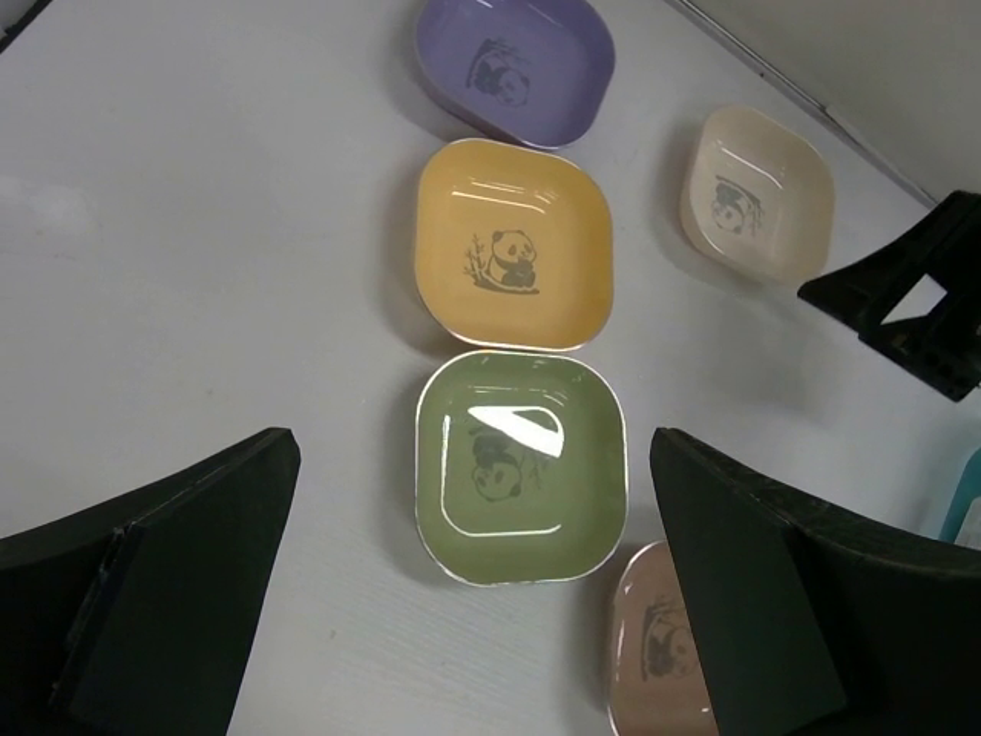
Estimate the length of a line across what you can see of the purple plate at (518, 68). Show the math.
True span: about 14.5 cm
Edge pixels: (425, 74), (612, 74)
Apparent span = 612 - 425 = 187 px
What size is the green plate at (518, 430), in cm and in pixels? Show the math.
True span: about 14.6 cm
Edge pixels: (521, 353), (521, 581)
Apparent span = 581 - 353 = 228 px
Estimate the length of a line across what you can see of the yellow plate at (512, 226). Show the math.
True span: about 13.9 cm
Edge pixels: (416, 239), (610, 251)
Apparent span = sqrt((610 - 416)^2 + (251 - 239)^2) = 194 px
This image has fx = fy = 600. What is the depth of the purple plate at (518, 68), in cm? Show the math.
Distance = focal length * true span / apparent span = 600 * 14.5 / 187 = 46.5 cm
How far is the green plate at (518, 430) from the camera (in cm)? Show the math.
Distance = focal length * true span / apparent span = 600 * 14.6 / 228 = 38.4 cm
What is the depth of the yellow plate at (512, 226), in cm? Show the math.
Distance = focal length * true span / apparent span = 600 * 13.9 / 194 = 43.0 cm
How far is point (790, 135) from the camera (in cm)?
52.0
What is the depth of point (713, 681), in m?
0.112
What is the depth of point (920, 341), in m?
0.372
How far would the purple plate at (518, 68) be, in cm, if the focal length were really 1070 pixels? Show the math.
Distance = focal length * true span / apparent span = 1070 * 14.5 / 187 = 83.0 cm
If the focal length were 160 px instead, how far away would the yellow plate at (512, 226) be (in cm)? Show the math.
Distance = focal length * true span / apparent span = 160 * 13.9 / 194 = 11.5 cm
